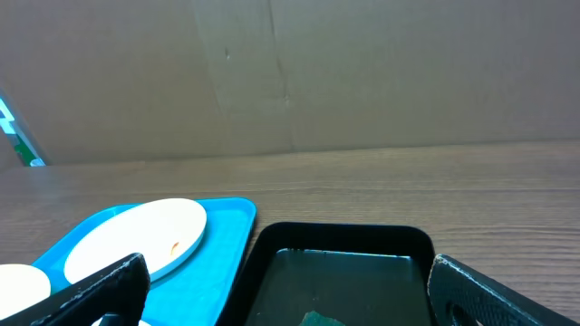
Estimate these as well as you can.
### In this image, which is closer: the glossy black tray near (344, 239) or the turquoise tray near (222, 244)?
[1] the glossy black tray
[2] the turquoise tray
[1]

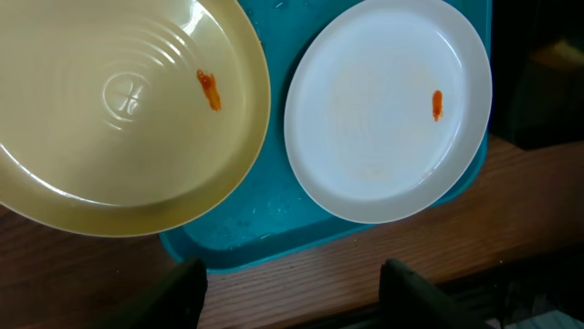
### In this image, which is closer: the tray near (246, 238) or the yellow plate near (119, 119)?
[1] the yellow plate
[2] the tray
[1]

